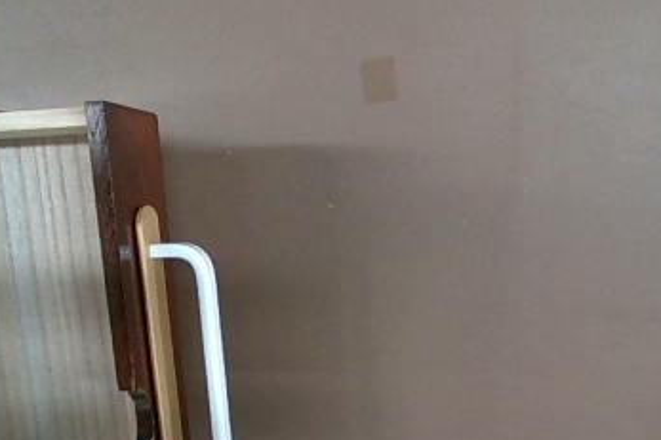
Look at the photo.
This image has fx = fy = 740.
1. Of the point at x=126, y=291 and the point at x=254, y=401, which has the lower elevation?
The point at x=254, y=401.
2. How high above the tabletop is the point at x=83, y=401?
About 130mm.
